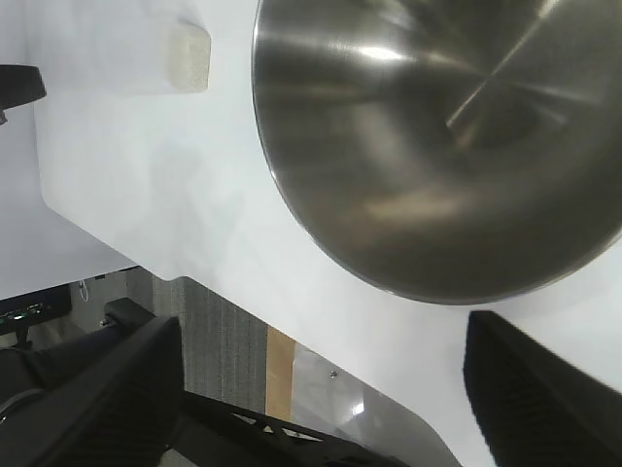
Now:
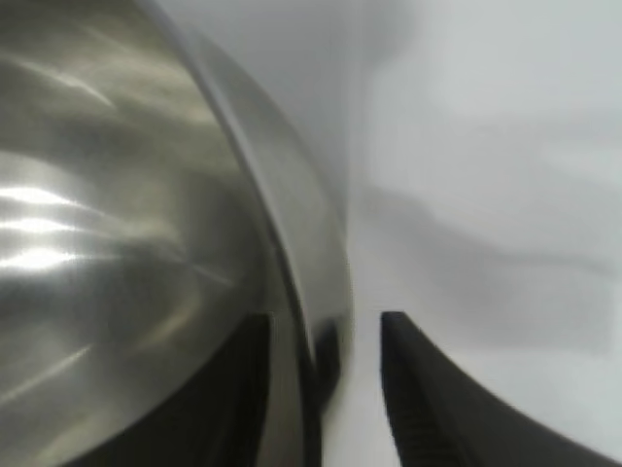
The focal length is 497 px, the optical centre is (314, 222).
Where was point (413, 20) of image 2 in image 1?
out of view
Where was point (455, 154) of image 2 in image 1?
out of view
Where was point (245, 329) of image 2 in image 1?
on the gripper
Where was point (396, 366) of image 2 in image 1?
on the gripper
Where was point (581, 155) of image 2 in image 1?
out of view
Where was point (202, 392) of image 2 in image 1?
on the gripper
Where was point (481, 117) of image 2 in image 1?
out of view
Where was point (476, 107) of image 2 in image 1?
out of view
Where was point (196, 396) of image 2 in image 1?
on the gripper
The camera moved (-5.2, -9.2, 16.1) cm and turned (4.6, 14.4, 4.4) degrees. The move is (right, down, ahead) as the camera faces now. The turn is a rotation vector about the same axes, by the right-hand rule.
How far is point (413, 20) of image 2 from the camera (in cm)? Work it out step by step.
In image 1: out of view, so can't triangulate
Estimated depth: about 14.3 cm
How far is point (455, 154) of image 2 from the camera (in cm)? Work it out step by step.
In image 1: out of view, so can't triangulate
Estimated depth: about 13.9 cm
